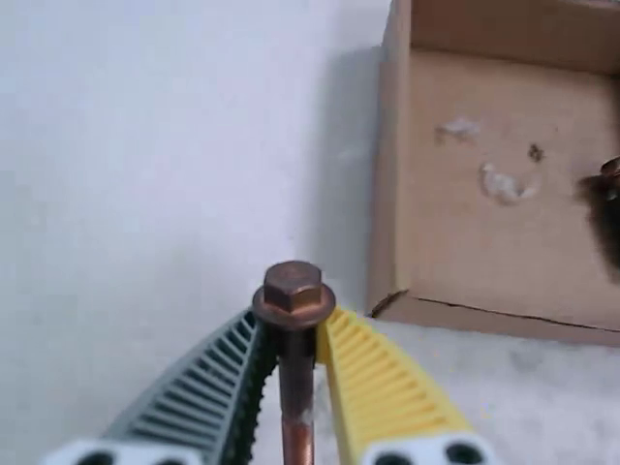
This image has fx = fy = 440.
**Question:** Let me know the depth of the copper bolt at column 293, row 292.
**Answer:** 4.3 inches

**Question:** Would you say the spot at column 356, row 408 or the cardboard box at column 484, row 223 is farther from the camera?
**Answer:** The cardboard box at column 484, row 223

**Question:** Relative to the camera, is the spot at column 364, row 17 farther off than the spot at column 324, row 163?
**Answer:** Yep

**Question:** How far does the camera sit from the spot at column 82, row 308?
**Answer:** 7.4 inches

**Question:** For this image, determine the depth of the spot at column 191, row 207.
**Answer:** 8.3 inches

